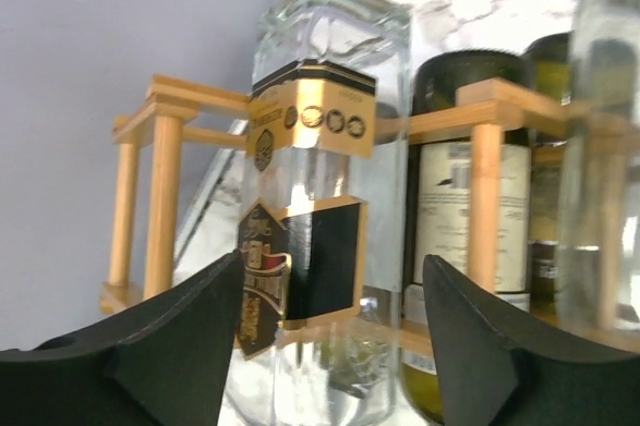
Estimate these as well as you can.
**Question:** How far is the dark bottle at column 546, row 55 laterally from where the fingertips are? Tell me briefly.
**Answer:** 5.7 inches right, approximately.

**Question:** What's the lateral misalignment of the rack at column 495, row 106 relative to the jaws? Tell me briefly.
**Answer:** Probably 2.6 inches right.

**Question:** Is the wine bottle at column 437, row 166 within 1 inch of the gripper's line of approach? Reply YES or NO.
**Answer:** NO.

